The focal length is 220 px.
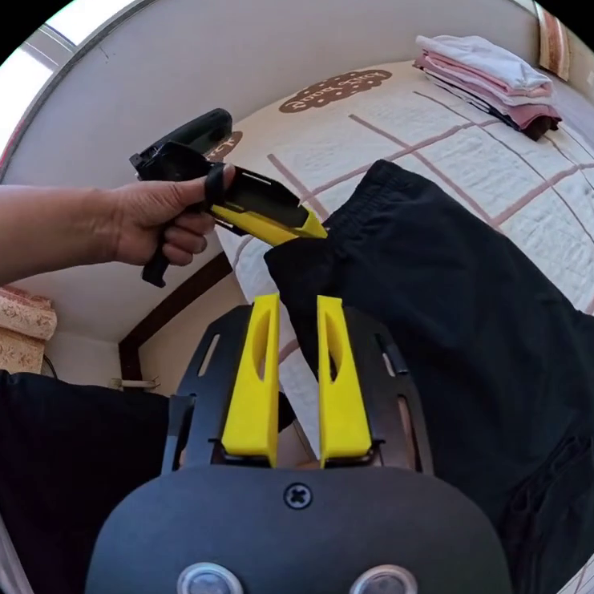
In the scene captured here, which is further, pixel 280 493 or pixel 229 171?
pixel 229 171

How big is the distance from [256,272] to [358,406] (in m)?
0.255

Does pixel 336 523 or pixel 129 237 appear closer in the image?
pixel 336 523

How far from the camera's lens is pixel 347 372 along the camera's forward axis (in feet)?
0.261

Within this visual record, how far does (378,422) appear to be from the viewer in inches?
2.45

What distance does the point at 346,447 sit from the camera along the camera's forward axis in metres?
0.056

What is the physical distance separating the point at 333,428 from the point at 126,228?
0.743ft

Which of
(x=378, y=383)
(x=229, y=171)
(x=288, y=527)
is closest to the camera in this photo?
(x=288, y=527)

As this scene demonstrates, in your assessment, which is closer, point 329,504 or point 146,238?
point 329,504

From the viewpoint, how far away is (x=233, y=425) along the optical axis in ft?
0.205

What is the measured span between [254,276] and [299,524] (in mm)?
283

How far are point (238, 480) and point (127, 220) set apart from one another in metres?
0.220

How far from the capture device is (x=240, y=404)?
0.069 meters

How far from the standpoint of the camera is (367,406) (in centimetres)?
6.8

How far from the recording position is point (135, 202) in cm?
16.1

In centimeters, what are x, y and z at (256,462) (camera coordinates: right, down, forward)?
(-1.3, 4.9, 5.5)

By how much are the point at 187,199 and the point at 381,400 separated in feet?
0.671

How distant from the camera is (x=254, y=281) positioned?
296 millimetres

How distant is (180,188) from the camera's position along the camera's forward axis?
0.171 metres

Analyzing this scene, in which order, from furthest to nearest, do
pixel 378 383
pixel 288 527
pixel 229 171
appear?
pixel 229 171 > pixel 378 383 > pixel 288 527

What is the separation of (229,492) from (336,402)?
44 millimetres

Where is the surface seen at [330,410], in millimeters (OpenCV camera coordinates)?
(11, 37, 67)

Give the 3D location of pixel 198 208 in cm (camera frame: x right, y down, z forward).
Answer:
(-9.4, -8.7, 19.8)
